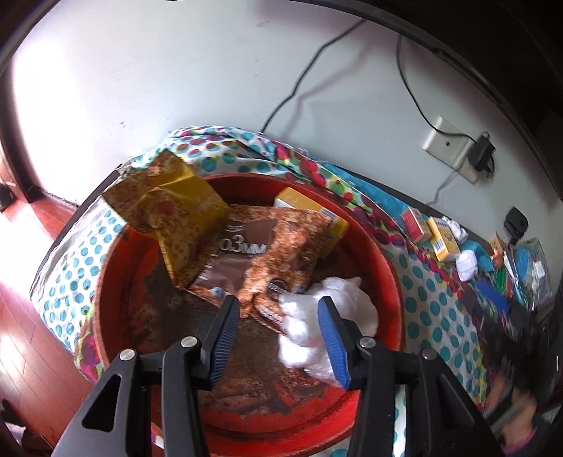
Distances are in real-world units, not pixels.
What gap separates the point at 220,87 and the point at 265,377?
479 mm

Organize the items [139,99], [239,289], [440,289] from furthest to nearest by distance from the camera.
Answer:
[139,99], [440,289], [239,289]

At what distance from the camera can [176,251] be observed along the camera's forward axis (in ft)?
0.627

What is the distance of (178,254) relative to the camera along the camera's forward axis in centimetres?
19.3

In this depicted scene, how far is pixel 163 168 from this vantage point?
21.1 centimetres

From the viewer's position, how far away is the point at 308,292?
18.6 centimetres

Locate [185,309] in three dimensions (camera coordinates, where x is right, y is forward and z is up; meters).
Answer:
(-0.094, 0.200, -0.069)

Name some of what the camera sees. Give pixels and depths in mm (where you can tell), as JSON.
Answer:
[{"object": "brown printed box", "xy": [260, 252]}, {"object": "red box", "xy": [415, 220], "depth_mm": 324}, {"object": "socket plate", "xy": [450, 147], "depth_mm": 303}, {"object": "polka-dot cloth", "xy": [432, 313], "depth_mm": 250}, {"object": "yellow carton", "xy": [335, 229], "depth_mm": 235}, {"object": "small yellow box", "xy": [310, 205], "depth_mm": 250}]

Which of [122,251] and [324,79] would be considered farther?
[324,79]

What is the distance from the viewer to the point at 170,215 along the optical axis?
0.189 meters

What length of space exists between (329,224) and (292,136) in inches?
10.42

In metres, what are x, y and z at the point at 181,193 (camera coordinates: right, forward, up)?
(-0.100, 0.205, 0.051)

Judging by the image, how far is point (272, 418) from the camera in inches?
5.94

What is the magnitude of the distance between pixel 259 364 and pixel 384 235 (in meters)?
0.273

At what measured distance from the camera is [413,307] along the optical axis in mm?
252

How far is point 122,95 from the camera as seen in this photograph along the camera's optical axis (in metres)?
0.351

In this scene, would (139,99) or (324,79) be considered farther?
(139,99)

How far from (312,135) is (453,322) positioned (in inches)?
16.95
